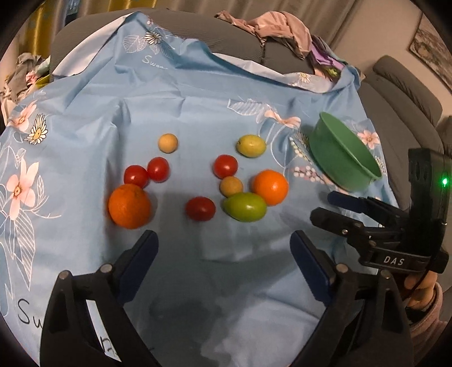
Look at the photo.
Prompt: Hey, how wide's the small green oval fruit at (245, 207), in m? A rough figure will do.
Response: 0.03

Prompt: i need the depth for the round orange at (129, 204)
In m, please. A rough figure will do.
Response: 0.13

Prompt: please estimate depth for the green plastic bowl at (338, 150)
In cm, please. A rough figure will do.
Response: 26

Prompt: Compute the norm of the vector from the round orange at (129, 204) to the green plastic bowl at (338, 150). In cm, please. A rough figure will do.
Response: 32

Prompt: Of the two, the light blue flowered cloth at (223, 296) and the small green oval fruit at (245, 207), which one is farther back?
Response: small green oval fruit

